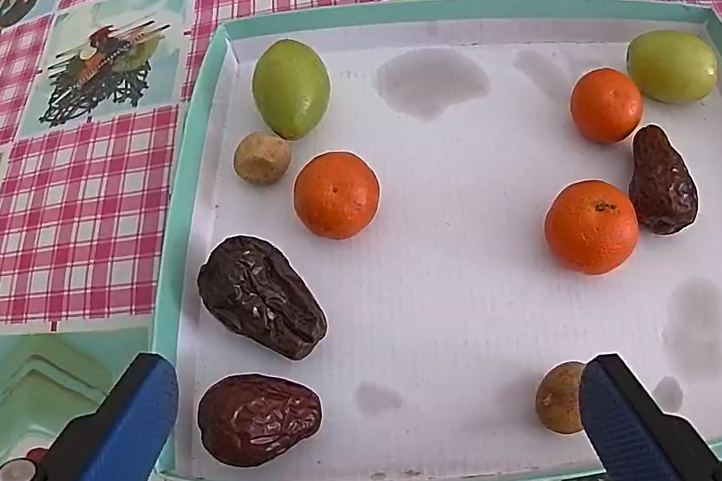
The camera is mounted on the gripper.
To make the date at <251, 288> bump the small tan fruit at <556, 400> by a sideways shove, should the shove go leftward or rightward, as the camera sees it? rightward
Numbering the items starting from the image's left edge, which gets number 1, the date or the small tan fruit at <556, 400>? the date
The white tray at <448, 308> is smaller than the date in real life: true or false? false
